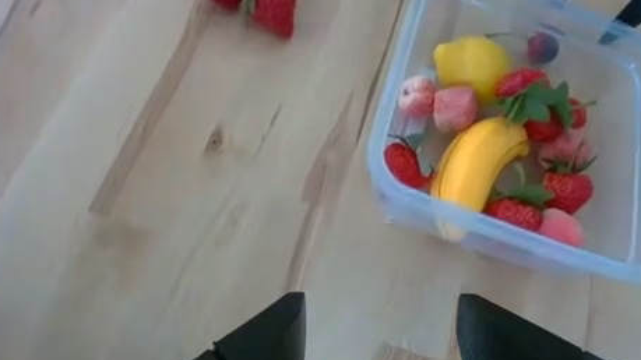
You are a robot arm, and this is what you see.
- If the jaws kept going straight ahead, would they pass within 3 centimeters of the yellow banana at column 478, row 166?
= No
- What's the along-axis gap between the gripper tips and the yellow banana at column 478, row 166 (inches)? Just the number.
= 6.7
